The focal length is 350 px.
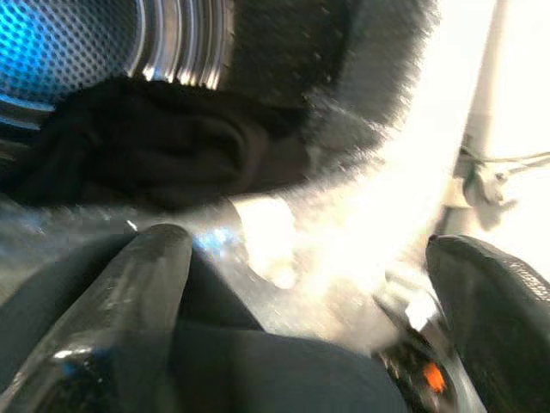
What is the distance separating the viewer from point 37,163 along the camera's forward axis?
0.274m

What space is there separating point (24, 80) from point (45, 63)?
42mm

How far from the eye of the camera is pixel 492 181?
1.555ft

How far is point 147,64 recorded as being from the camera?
61.8 centimetres

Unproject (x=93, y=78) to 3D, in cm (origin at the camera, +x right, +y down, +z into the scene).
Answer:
(-31.4, -21.8, 58.9)

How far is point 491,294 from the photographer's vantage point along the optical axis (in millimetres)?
69

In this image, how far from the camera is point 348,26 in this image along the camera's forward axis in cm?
33.7

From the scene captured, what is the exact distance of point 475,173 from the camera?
0.482 metres

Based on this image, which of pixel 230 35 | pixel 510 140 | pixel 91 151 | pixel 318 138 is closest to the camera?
pixel 91 151

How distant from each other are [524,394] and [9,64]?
679mm

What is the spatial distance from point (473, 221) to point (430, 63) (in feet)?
1.000

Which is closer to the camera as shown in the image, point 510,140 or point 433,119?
point 433,119

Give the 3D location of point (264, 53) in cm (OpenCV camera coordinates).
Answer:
(-2.1, -24.7, 56.1)

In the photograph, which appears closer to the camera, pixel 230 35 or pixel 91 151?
pixel 91 151

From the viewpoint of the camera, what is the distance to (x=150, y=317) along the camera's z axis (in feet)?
0.218

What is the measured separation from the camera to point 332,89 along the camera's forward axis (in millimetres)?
347

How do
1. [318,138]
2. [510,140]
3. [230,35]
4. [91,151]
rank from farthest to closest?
1. [230,35]
2. [510,140]
3. [318,138]
4. [91,151]

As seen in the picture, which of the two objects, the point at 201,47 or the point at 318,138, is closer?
the point at 318,138

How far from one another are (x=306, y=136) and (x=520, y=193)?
1.056 ft

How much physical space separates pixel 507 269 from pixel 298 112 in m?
0.322

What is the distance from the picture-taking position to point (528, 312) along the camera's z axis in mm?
60

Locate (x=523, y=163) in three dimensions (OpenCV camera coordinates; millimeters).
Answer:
(327, -58, 458)

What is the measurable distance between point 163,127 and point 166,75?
0.441 m
